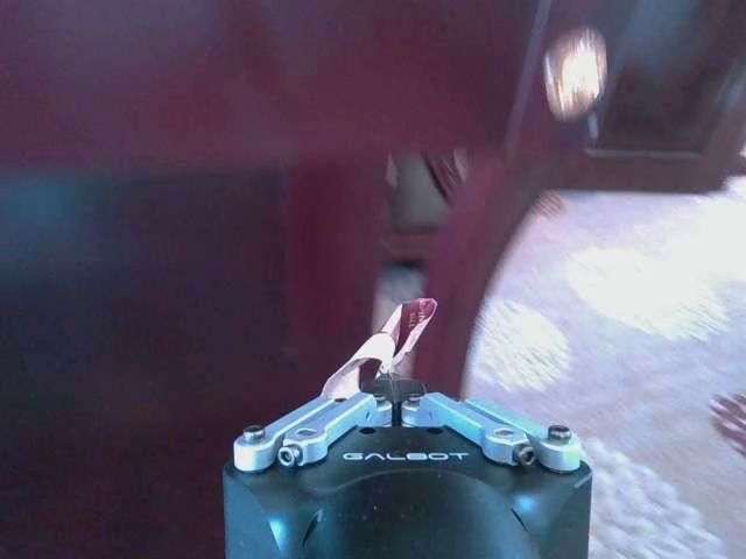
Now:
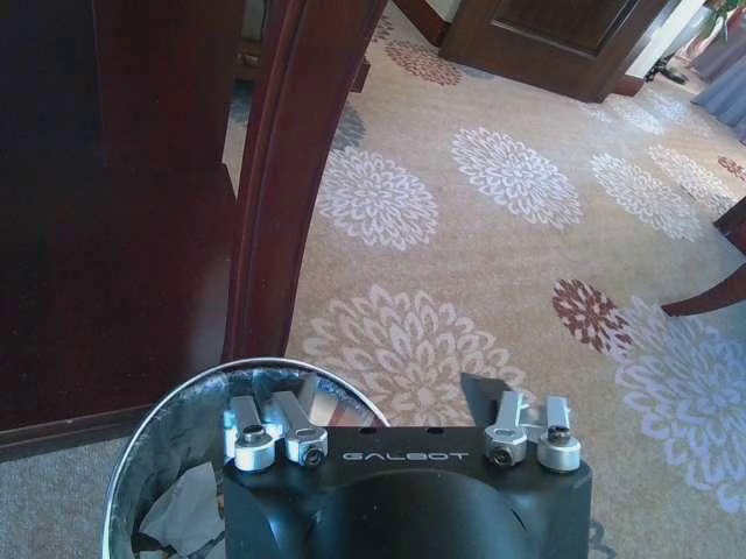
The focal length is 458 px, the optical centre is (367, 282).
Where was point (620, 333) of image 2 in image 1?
out of view
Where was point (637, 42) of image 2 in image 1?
[742, 126]
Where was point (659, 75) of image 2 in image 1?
out of view
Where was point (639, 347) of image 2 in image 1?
out of view
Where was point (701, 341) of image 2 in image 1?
out of view
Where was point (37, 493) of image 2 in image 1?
out of view
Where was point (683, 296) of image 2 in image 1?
out of view
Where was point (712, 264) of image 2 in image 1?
out of view
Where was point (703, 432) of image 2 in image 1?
out of view
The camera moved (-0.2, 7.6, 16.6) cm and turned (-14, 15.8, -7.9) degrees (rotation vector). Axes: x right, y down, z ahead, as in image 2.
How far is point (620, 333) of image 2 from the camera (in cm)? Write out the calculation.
In image 1: out of view, so can't triangulate
Depth ≈ 103.6 cm
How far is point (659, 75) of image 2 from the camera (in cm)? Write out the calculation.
In image 1: out of view, so can't triangulate
Depth ≈ 288.0 cm
